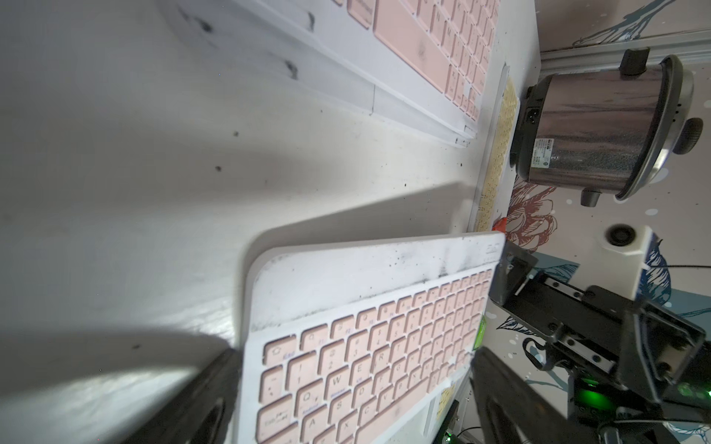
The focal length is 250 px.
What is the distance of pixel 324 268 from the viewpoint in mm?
102

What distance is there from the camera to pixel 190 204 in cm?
7.3

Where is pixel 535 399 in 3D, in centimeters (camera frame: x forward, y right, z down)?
(6.9, 5.0, 4.8)

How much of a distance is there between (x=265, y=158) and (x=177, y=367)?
69 millimetres

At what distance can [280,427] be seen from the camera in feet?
0.35

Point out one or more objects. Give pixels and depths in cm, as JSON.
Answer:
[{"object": "pink-keyed keyboard", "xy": [369, 346], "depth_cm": 13.5}, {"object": "yellow keyboard", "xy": [500, 130], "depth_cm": 35.0}, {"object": "steel rice cooker", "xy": [600, 127], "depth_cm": 37.6}]

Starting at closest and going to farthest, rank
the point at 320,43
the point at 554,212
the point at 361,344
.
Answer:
the point at 320,43 → the point at 361,344 → the point at 554,212

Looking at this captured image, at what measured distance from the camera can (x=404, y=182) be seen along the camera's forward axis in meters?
0.17

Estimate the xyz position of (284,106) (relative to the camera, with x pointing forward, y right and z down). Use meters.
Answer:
(0.089, -0.025, -0.037)

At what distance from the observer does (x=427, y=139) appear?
0.604 ft

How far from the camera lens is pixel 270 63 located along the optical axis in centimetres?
7.8

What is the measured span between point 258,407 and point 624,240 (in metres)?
0.34

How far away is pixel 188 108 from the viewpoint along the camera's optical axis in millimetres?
67

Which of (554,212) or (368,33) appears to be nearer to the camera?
(368,33)

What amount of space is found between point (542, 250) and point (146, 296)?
0.76m

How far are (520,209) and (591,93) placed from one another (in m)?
0.32

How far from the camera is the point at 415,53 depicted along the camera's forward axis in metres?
0.13

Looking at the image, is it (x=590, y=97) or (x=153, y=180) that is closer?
(x=153, y=180)
